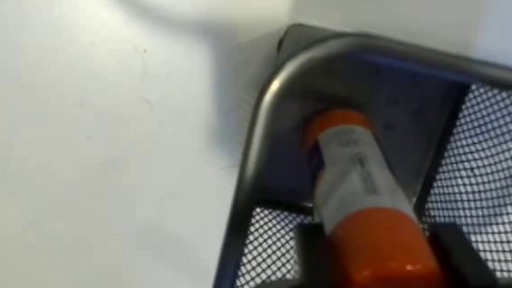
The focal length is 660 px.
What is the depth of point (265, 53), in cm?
23.6
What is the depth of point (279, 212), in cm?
25.6
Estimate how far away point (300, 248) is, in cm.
15.3
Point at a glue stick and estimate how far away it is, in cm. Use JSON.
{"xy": [391, 283], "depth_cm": 14.2}
